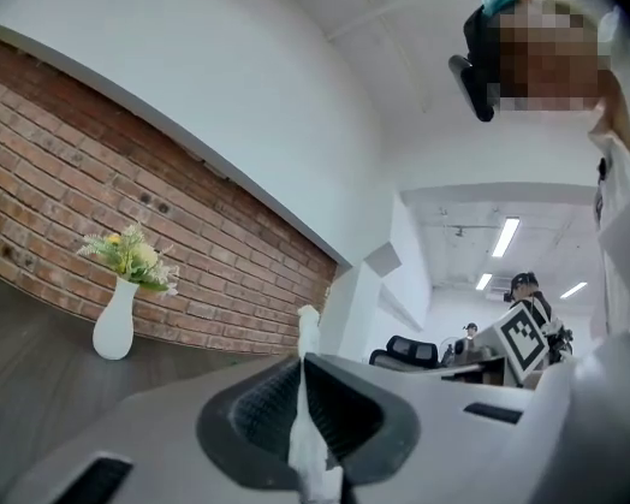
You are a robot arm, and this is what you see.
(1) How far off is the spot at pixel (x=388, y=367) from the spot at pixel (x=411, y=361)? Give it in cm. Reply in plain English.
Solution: The vector from the spot at pixel (x=411, y=361) to the spot at pixel (x=388, y=367) has a length of 16.2cm.
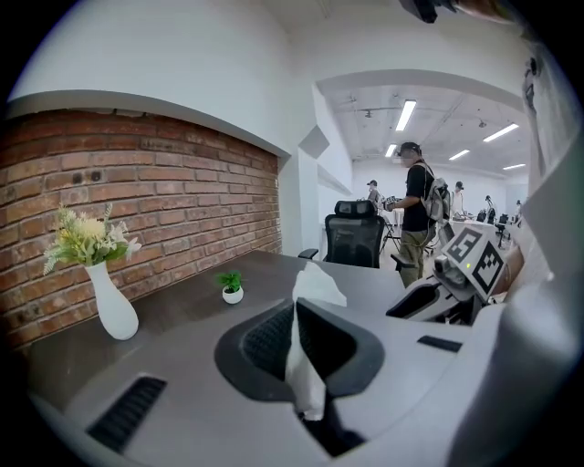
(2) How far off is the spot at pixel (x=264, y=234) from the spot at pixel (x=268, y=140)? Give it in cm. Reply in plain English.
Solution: The vector from the spot at pixel (x=268, y=140) to the spot at pixel (x=264, y=234) has a length of 61.7cm.
